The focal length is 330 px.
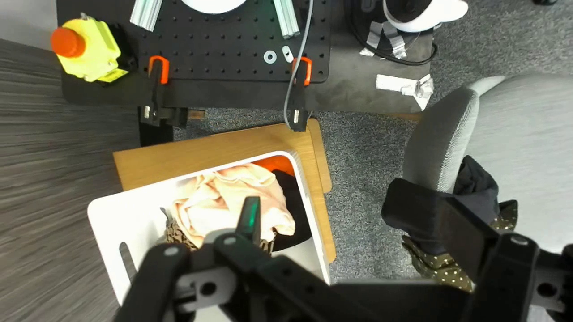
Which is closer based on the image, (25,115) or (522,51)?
(25,115)

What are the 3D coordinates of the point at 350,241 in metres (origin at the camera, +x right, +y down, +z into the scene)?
(0.257, 0.327, 1.368)

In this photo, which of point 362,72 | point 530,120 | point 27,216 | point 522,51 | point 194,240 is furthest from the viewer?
point 522,51

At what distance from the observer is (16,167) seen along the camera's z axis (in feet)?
2.222

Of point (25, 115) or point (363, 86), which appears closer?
point (363, 86)

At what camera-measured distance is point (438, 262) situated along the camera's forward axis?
1.671 feet

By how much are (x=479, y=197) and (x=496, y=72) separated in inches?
36.98

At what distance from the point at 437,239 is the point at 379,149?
2.724ft

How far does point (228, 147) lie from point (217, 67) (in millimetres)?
197

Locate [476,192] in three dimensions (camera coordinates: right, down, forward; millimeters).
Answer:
(300, 47, 524)

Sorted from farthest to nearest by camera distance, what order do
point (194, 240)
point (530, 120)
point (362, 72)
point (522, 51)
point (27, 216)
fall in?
point (522, 51), point (530, 120), point (27, 216), point (194, 240), point (362, 72)

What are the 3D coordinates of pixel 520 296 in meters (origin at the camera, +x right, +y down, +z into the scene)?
(0.059, 0.034, 0.084)

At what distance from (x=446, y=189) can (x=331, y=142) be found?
32.17 inches

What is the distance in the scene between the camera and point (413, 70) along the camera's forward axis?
486 millimetres

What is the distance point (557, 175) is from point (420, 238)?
51.7 centimetres

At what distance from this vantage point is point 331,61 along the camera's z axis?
1.622 ft

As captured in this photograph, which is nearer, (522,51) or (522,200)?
(522,200)

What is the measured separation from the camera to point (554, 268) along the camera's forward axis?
11.0 cm

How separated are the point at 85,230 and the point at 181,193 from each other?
0.407m

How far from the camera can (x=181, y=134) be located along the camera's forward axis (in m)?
1.339

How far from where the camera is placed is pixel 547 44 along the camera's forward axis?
1.195 metres

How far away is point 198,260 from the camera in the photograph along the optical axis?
0.366 ft

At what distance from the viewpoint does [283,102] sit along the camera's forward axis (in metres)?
0.511
